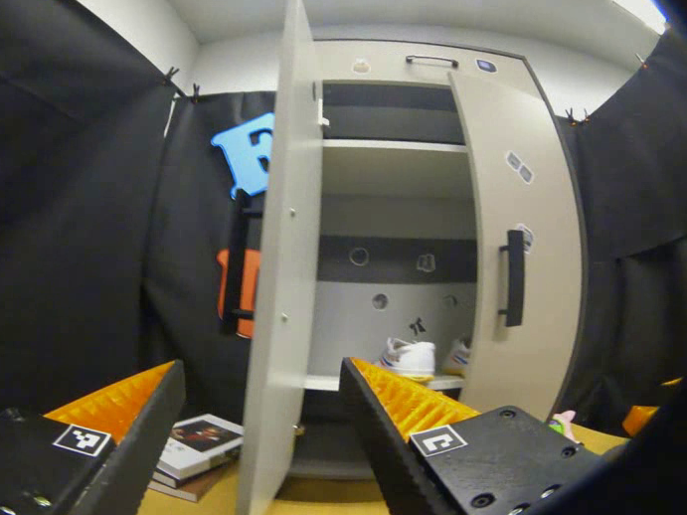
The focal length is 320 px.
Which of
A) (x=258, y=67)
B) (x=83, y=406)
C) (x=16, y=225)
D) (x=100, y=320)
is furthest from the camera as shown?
(x=258, y=67)

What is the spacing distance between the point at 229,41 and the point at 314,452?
2.745m

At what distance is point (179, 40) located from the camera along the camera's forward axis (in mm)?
1535

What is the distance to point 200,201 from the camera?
0.962 meters

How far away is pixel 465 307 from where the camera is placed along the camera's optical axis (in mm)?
780

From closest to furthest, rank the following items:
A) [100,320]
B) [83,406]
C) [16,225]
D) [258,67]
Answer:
[83,406]
[16,225]
[100,320]
[258,67]

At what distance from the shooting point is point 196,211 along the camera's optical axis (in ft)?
3.128

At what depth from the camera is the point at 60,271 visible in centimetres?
55.1

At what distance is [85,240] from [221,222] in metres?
0.442

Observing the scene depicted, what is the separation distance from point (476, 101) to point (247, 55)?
2.033 metres

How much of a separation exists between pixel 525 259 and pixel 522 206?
97 mm

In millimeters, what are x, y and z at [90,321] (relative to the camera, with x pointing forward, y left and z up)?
(663, 679, -230)

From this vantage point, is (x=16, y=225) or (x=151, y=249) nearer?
(x=16, y=225)

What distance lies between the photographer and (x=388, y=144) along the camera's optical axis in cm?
53.8

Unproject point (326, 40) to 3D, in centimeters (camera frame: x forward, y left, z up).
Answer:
(54.3, 0.7, 53.1)

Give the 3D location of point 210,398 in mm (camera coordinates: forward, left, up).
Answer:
(865, 393, -527)

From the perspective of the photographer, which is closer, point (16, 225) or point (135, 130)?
point (16, 225)

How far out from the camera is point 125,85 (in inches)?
26.55

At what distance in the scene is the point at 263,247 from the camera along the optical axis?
0.224 meters

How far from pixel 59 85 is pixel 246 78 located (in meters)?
1.588

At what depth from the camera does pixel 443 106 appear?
1.918 ft

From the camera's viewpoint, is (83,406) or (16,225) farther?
(16,225)

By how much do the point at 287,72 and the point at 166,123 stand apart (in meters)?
0.973
